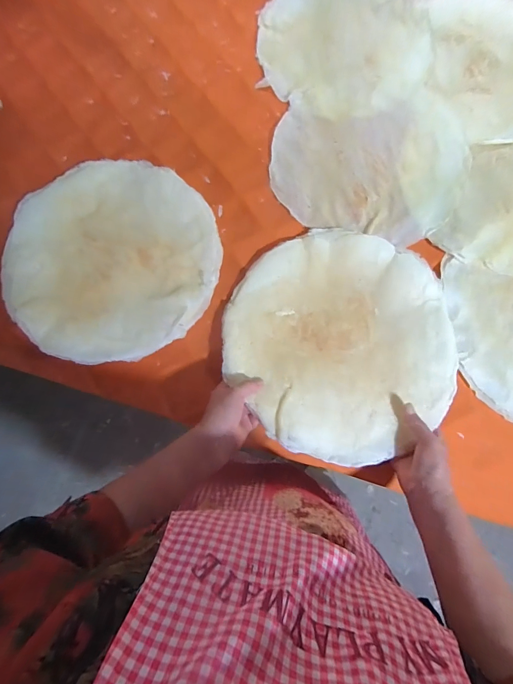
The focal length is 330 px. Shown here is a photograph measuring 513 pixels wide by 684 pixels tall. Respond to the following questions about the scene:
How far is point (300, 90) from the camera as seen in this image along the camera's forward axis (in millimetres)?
640

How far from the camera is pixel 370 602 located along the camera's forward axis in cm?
27.4

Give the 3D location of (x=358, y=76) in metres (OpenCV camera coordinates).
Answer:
(0.203, -0.537, 0.641)

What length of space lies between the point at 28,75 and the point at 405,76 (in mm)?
768

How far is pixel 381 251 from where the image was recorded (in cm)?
56.6

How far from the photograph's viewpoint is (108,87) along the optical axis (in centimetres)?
63.7

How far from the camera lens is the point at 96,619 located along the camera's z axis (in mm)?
218

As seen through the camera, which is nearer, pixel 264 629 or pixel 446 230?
pixel 264 629

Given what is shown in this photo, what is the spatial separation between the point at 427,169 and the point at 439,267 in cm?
19.3

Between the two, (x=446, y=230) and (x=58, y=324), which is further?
(x=446, y=230)

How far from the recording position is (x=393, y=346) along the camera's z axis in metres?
0.556

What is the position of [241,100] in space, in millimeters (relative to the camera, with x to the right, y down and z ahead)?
(-32, -495, 641)

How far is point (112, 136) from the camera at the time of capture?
24.29 inches

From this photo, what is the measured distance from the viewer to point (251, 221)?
60.7 centimetres

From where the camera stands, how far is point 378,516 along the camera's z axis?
1.280m

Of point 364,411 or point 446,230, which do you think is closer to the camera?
point 364,411

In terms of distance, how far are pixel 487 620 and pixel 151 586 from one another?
35.2 centimetres

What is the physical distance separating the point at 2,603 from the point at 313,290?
0.518 m

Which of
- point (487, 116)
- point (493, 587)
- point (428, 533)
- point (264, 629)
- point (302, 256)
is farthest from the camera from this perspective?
point (487, 116)

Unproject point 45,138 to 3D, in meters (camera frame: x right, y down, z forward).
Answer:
(-0.418, -0.405, 0.602)

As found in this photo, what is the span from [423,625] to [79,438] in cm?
131.0

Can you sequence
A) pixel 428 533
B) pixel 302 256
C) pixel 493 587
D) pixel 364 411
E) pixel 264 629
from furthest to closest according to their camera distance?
pixel 302 256 → pixel 364 411 → pixel 428 533 → pixel 493 587 → pixel 264 629

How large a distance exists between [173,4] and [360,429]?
37.05 inches
